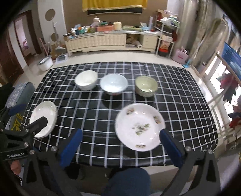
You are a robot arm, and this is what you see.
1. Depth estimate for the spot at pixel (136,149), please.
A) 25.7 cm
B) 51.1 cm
A
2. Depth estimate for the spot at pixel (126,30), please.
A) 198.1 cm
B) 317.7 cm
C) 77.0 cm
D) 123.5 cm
D
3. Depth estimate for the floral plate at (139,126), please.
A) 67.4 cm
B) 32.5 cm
B
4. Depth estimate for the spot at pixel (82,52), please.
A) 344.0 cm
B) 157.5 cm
B
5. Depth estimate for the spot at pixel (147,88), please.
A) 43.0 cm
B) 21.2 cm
A
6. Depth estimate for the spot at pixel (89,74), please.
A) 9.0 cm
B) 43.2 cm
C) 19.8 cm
B
